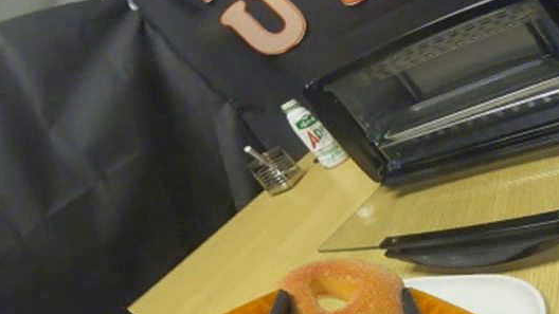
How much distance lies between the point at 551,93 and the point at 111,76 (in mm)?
1321

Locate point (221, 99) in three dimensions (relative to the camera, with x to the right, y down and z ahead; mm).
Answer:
(-242, -266, 1370)

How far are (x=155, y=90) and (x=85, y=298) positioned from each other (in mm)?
897

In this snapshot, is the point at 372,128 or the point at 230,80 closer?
the point at 372,128

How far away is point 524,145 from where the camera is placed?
11.88 inches

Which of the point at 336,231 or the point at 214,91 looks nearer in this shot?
the point at 336,231

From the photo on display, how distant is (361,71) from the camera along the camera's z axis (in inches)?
14.54

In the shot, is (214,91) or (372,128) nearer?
(372,128)

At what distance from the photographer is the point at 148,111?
4.008ft

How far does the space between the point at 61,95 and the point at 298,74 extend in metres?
0.864

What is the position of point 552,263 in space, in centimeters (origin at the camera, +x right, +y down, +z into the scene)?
(18.2, 8.5, 16.6)

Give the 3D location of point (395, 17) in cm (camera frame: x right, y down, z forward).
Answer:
(29.1, -43.5, 80.3)

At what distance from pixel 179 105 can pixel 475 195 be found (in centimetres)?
119.4

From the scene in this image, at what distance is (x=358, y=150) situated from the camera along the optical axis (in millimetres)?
439

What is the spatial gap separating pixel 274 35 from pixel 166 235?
2.796 feet

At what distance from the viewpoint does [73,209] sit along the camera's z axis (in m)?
0.957

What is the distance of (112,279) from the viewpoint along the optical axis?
3.133 feet

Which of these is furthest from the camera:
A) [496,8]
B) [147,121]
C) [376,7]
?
[147,121]

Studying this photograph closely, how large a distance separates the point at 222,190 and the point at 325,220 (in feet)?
2.808

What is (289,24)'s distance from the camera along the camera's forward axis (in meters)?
0.998

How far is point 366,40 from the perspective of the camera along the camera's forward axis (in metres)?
0.892

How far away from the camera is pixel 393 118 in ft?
1.561

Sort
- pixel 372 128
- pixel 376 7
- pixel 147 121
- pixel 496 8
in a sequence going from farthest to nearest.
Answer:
pixel 147 121 > pixel 376 7 > pixel 372 128 > pixel 496 8
